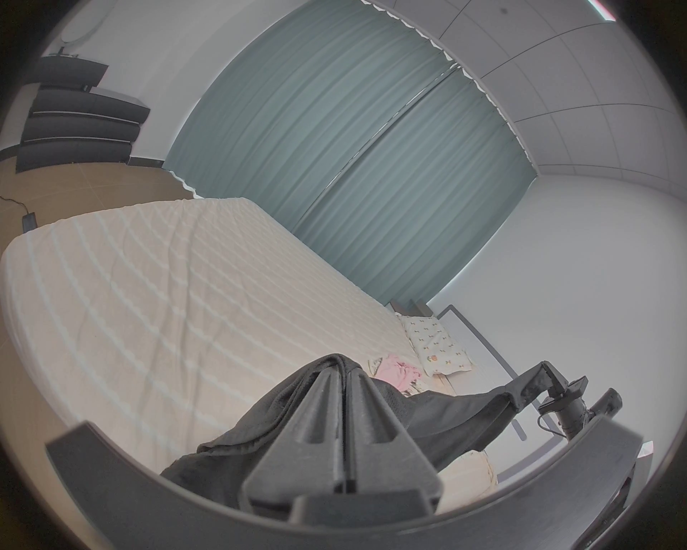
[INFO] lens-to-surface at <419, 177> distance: 1.55 m
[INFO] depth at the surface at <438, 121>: 1.34 m
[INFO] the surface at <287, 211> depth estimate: 1.64 m
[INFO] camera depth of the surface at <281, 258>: 0.94 m
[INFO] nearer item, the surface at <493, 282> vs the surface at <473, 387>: the surface at <473, 387>
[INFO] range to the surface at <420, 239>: 1.78 m
